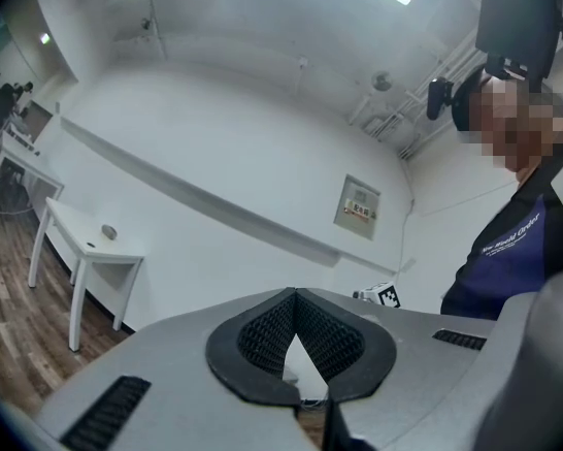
Can you tell how far the spot at pixel x=227, y=233 is from the camera? (Unit: metres) Leave out the unit. 1.32
Estimate the distance from the camera to the spot at pixel x=232, y=76. (Unit: metres) Leave out the unit. 1.48
Depth estimate for the spot at pixel x=227, y=269, please. (Unit: metres) Leave out the unit. 1.26
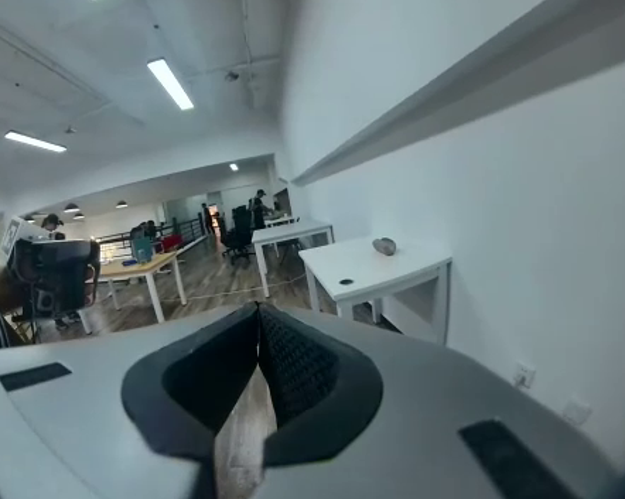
Can you tell how far the spot at pixel x=388, y=235 is from the camera? (Unit: metres) Leave out the unit. 1.58
Estimate the distance from the camera to the spot at pixel x=231, y=50. (Unit: metres) Leave out the unit. 1.85
Depth estimate for the spot at pixel x=296, y=123, please. (Unit: metres) Leave out the unit. 2.49
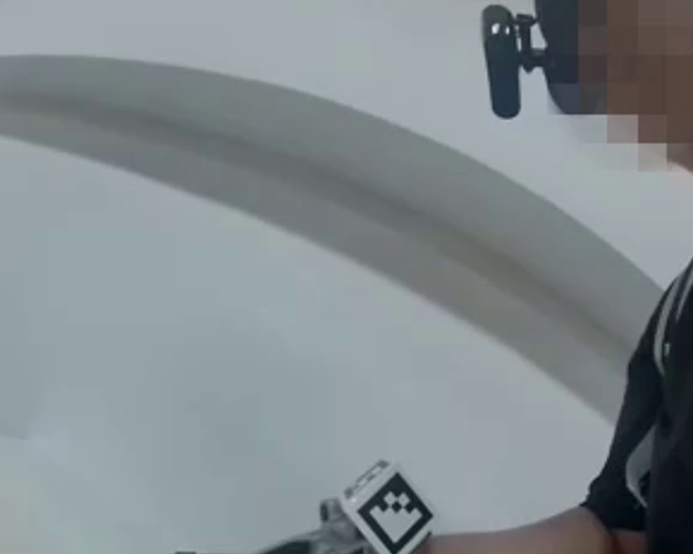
Can you tell how far the spot at pixel x=158, y=457 is from the camera? (Unit: metres) Leave out the unit. 0.44
Estimate the distance from the camera to the spot at pixel x=103, y=419. (Unit: metres) Leave out the unit. 0.45
Depth estimate for the spot at pixel x=247, y=299, please. (Unit: metres) Leave out the unit. 0.60
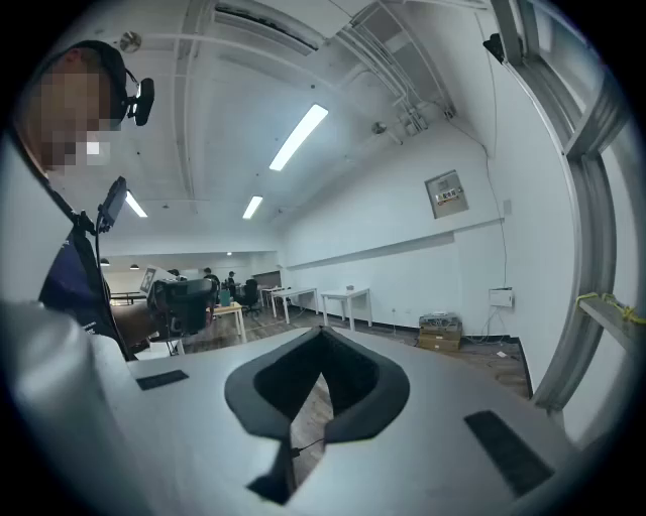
Can you tell how far the spot at pixel x=363, y=212 is from the camera? (Unit: metres) Leave out the unit. 2.78
Estimate the distance from the camera to the spot at pixel x=349, y=218. (Unit: metres) Leave out the unit. 3.05
Depth estimate for the spot at pixel x=338, y=216, please. (Unit: metres) Leave out the unit. 3.29
